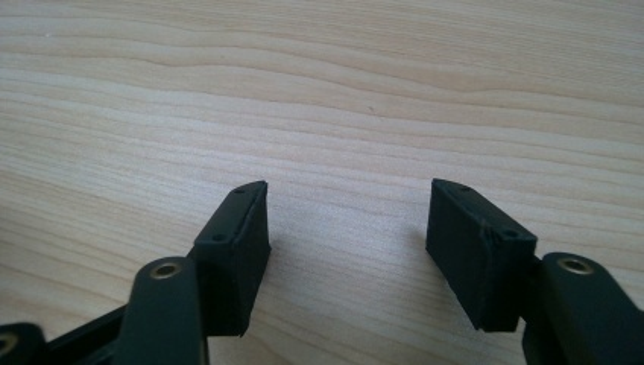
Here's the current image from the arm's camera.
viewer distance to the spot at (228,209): 76 mm.
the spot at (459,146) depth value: 130 mm.
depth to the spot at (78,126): 135 mm.
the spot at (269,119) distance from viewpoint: 137 mm.
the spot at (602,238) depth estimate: 111 mm.
